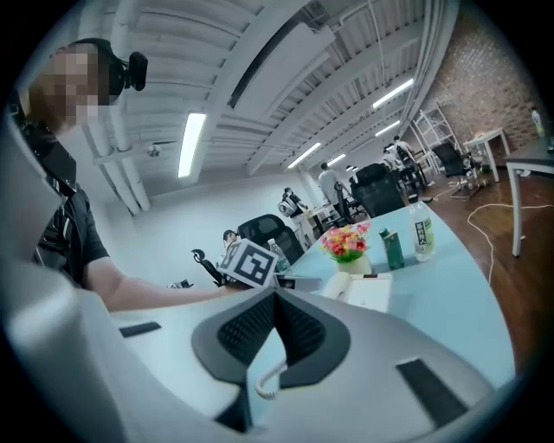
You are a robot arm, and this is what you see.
**Question:** Please tell me whether the spot at pixel (x=165, y=197) or the spot at pixel (x=211, y=121) is farther from the camera.
**Answer:** spot at pixel (x=165, y=197)

**Question:** For my depth test, please say which of the spot at pixel (x=360, y=129) and the spot at pixel (x=230, y=128) is the farther object.
**Answer:** spot at pixel (x=360, y=129)

**Question:** Estimate depth: the spot at pixel (x=215, y=154). Give it in m. Digits only.
**Answer:** 2.60

**Question:** Which object has the greater depth, the spot at pixel (x=309, y=237) or the spot at pixel (x=219, y=203)?
**Answer:** spot at pixel (x=309, y=237)

